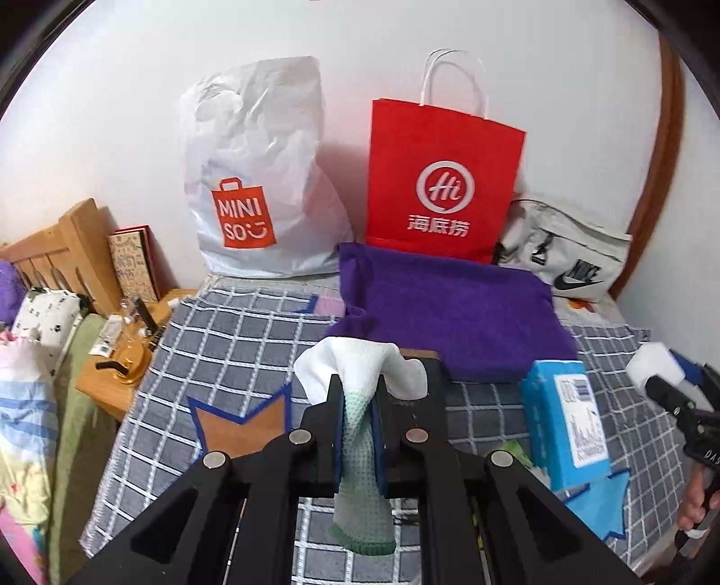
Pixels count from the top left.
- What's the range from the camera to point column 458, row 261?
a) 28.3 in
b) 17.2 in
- b
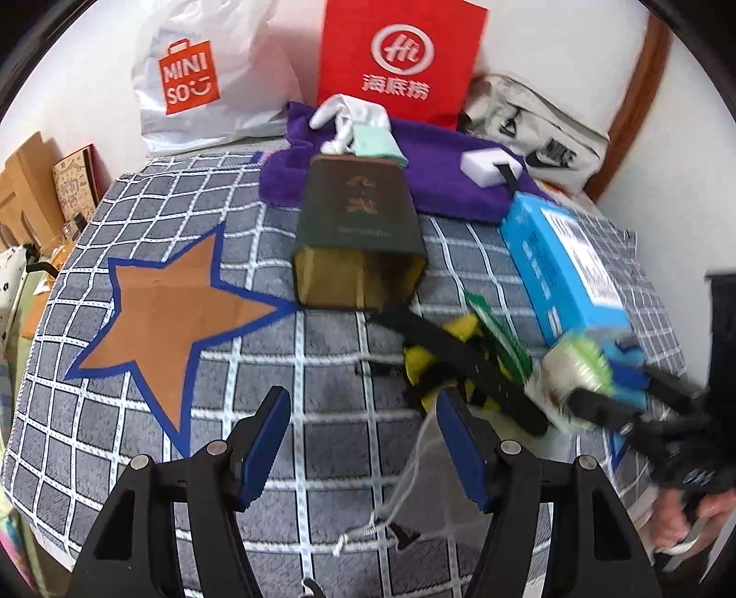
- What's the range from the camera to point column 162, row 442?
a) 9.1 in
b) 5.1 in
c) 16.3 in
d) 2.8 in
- b
